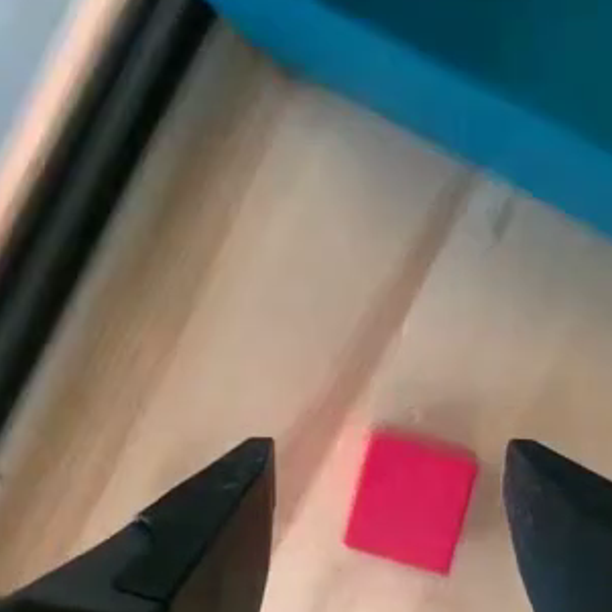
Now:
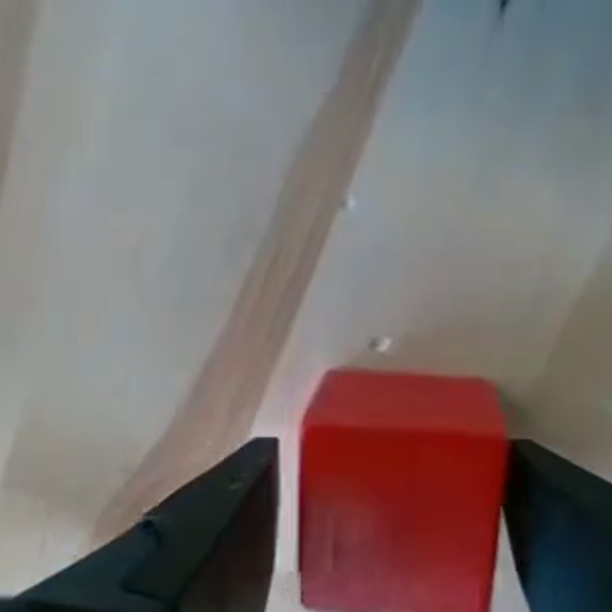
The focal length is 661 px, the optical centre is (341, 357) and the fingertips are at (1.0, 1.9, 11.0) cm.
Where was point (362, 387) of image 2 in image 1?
[403, 432]
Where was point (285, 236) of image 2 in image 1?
[364, 343]
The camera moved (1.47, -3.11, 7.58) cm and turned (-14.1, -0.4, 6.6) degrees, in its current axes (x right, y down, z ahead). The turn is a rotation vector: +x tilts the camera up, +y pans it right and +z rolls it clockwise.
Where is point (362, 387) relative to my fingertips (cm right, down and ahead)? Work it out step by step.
Same point in image 1: (403, 432)
Lens distortion: small
With the camera's turn undone = (403, 432) rotated by (14.1, 0.4, -6.6) degrees = (407, 261)
Parallax in y = 261 − 387 = -126 px
Pixels from centre = 261 − 357 = -96 px
Depth = (focal length × move down − pixels from centre × move ahead) ÷ parallax = (661 × (-3.11) − (-96) × 7.58) ÷ (-126) = (-2055.71 − (-727.68)) ÷ (-126) = -1328.03 ÷ (-126) = 10.5 cm
Right of the camera = (x − centre x) × depth ÷ focal length = (362 − 341) × 10.5 ÷ 661 = 0.3 cm
Down from the camera = (y − centre y) × depth ÷ focal length = (387 − 357) × 10.5 ÷ 661 = 0.5 cm
Offset = (right, down, depth) − fingertips = (0.3, 0.5, 10.5) − (1.0, 1.9, 11.0) = (-0.7, -1.4, -0.5) cm
If I closed now, would that point be between the fingertips? maybe
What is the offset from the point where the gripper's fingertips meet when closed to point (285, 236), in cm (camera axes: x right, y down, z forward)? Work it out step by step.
Same point in image 1: (364, 343)
Lens distortion: small
With the camera's turn undone = (364, 343) rotated by (14.1, 0.4, -6.6) degrees = (358, 173)
Parallax in x = 358 − 285 = 73 px
Pixels from centre = 358 − 341 = 17 px
Depth = (focal length × move right − pixels from centre × move ahead) ÷ parallax = (661 × 1.47 − 17 × 7.58) ÷ 73 = (971.67 − 128.86) ÷ 73 = 842.81 ÷ 73 = 11.5 cm
Right of the camera = (x − centre x) × depth ÷ focal length = (285 − 341) × 11.5 ÷ 661 = -1.0 cm
Down from the camera = (y − centre y) × depth ÷ focal length = (236 − 357) × 11.5 ÷ 661 = -2.1 cm
Offset = (right, down, depth) − fingertips = (-1.0, -2.1, 11.5) − (1.0, 1.9, 11.0) = (-2.0, -4.0, 0.5) cm
If I closed now, would that point be between the fingertips? no
